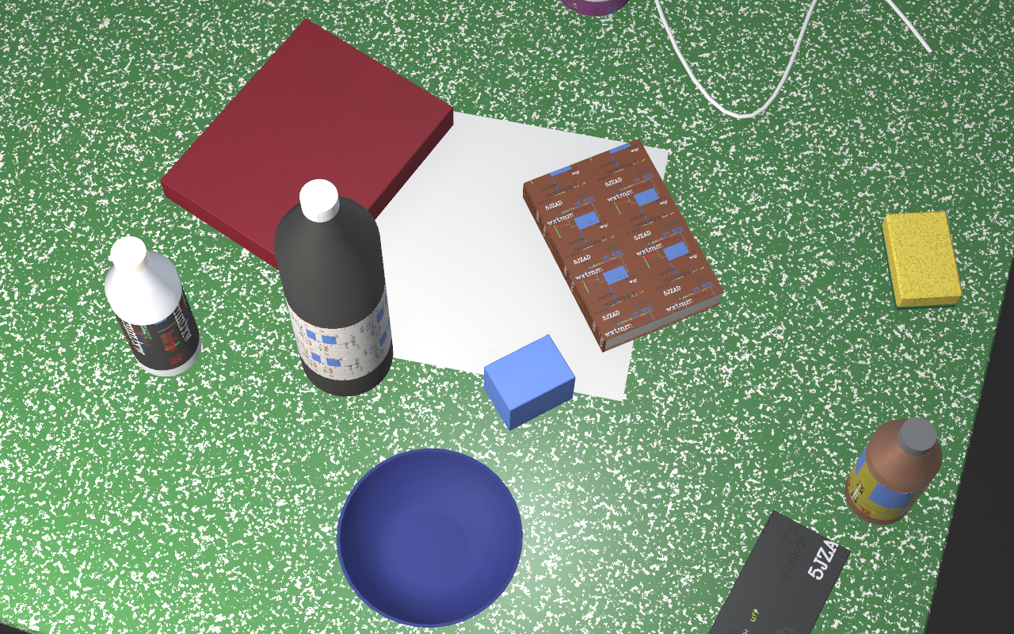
**Question:** Now find how far point (634, 281) is from the bottle near (152, 308).
**Answer:** About 0.46m.

**Question:** Of the bowl near (429, 537) and point (959, 528), is the latter farther from the camera?
**Answer:** Yes.

**Question:** Compute the depth of the bottle near (152, 308) in camera coordinates.
**Answer:** About 1.44m.

**Question:** Distance of point (634, 281) from the lens?
**Answer:** About 1.58m.

**Question:** how far is it the bowl near (429, 537) to the sponge near (920, 260)
**Answer:** About 0.54m.

